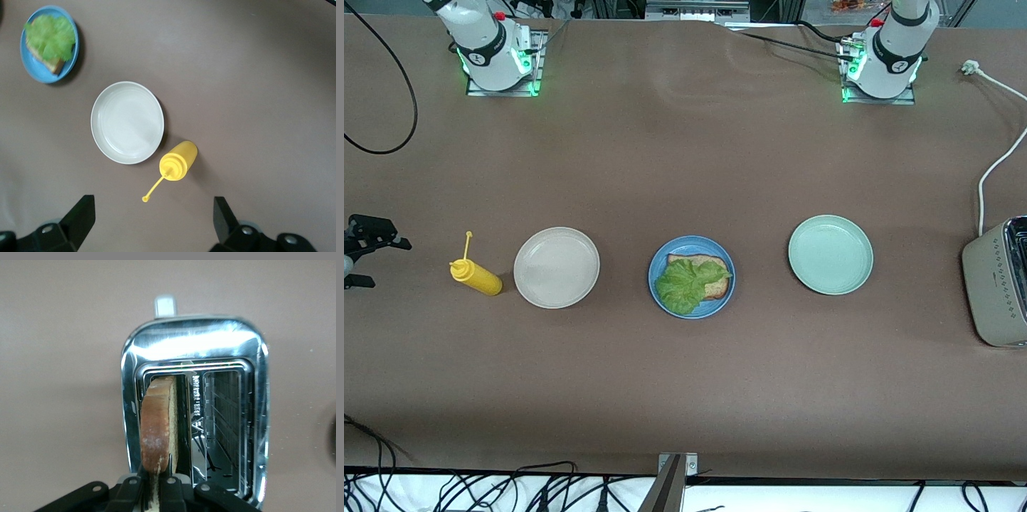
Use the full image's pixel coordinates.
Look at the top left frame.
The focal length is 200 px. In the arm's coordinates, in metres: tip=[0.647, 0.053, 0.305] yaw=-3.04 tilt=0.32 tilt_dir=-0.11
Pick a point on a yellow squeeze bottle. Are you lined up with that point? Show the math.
Yellow squeeze bottle: at (178, 160)
Spot straight below the gripper: (205, 146)
Offset right in the image ≈ -0.024 m
Offset up in the image ≈ -0.004 m
Image right, in the arm's axes = (cos(yaw), sin(yaw)) = (cos(-3.04), sin(-3.04)) = (-0.995, -0.101)
Image up, in the arm's axes = (-sin(yaw), cos(yaw)) = (0.101, -0.995)
Move = offset right × image right + offset up × image up = -0.024 × (-0.995, -0.101) + (-0.004) × (0.101, -0.995) = (0.023, 0.006) m
Goal = tip + move = (0.647, 0.053) + (0.023, 0.006) = (0.670, 0.059) m
Distance to move = √(0.023² + 0.006²) = 0.024 m
Lined up (within 0.02 m)? 0.024 ≥ 0.02, so no
